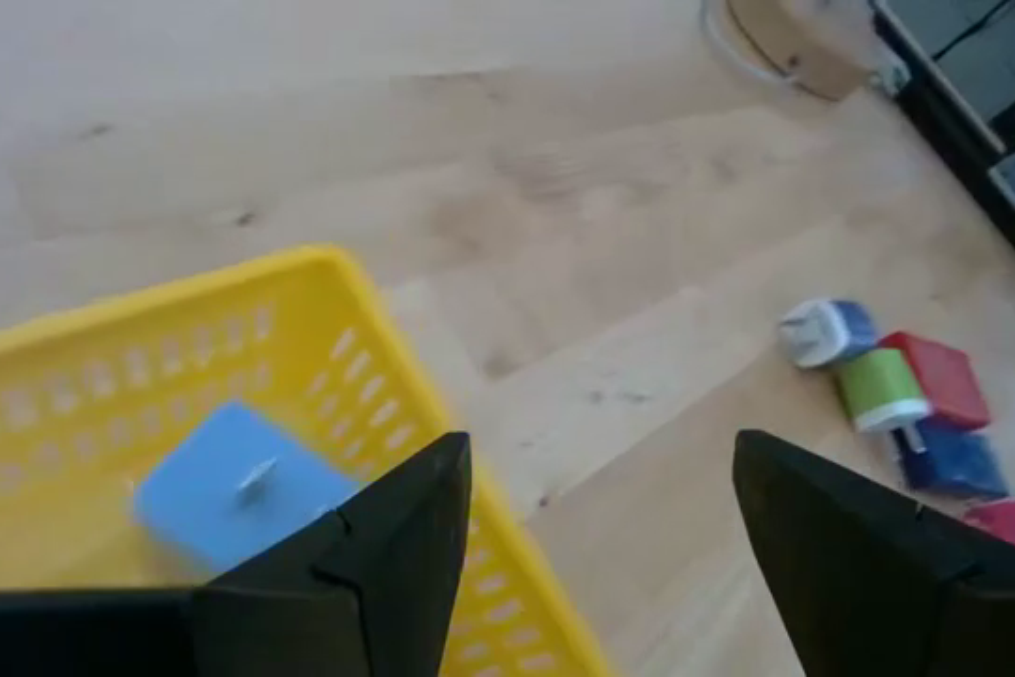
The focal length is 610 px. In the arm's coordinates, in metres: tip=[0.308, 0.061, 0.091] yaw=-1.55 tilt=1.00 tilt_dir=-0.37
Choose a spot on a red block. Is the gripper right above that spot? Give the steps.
Red block: pixel (938, 363)
Spot straight below the gripper: (497, 508)
Offset right in the picture ≈ 0.260 m
Offset up in the picture ≈ 0.116 m
Picture right, in the arm's axes = (cos(yaw), sin(yaw)) = (cos(-1.55), sin(-1.55)) = (0.021, -1.000)
Picture up, in the arm's axes = (-sin(yaw), cos(yaw)) = (1.000, 0.021)
Move = offset right · picture right + offset up · picture up = 0.260 · (0.021, -1.000) + 0.116 · (1.000, 0.021) = (0.121, -0.258) m
Target = tip + move = (0.308, 0.061) + (0.121, -0.258) = (0.429, -0.197) m
Length of the move = √(0.121² + (-0.258)²) = 0.285 m
Lined up (within 0.02 m)? 0.285 ≥ 0.02, so no
